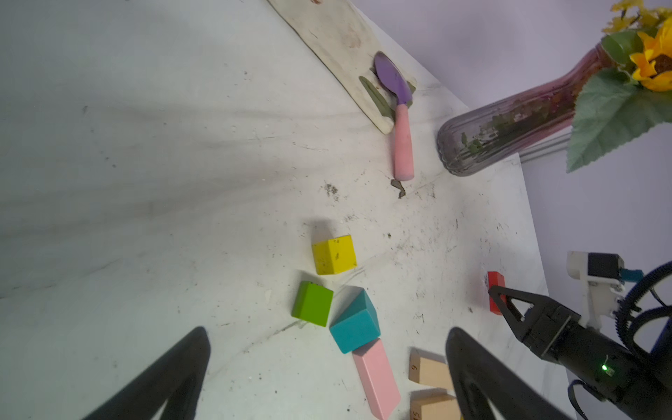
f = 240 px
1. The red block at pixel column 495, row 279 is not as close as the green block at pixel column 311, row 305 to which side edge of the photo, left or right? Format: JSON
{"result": "left"}
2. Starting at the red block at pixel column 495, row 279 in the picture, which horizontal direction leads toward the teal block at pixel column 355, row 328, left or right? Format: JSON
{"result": "left"}
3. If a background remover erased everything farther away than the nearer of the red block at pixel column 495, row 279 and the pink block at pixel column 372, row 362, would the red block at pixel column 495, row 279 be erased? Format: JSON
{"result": "yes"}
